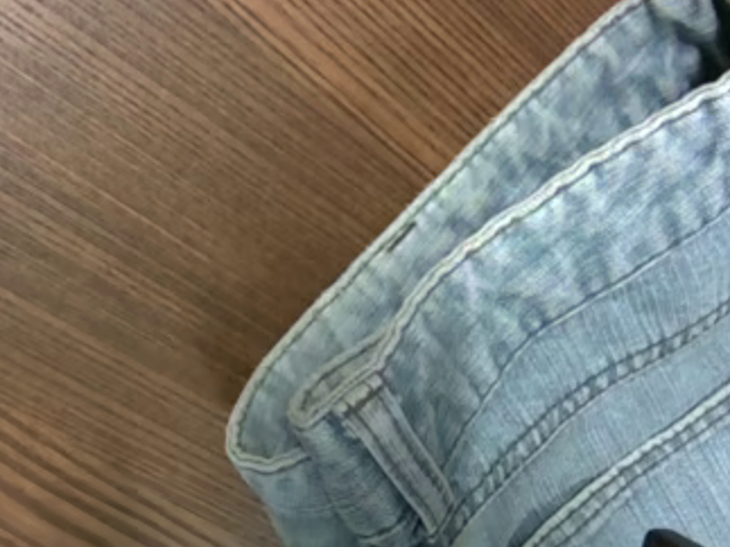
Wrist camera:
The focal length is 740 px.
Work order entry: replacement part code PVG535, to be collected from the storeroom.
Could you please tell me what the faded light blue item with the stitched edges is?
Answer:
A pair of jeans or similar denim garment
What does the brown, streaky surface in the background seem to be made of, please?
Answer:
Wood or a wood-look material
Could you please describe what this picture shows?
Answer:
A light blue, faded denim garment with a belt loop lies on a brown surface with a wood-grain pattern.
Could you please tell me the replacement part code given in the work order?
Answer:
The replacement part code is PVG535.
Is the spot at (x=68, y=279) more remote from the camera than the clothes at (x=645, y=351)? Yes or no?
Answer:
No.
